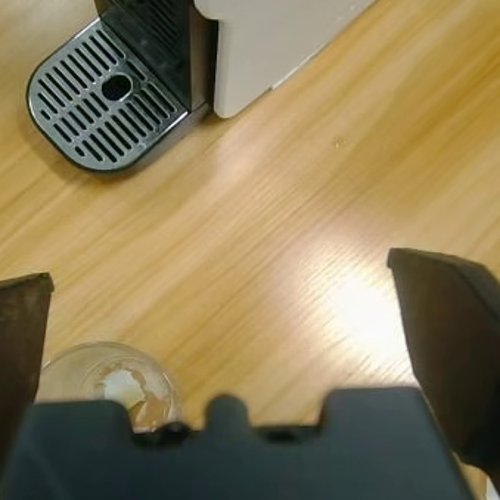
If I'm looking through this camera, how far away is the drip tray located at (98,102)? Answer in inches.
10.6 inches
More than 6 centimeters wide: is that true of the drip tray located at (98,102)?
Yep
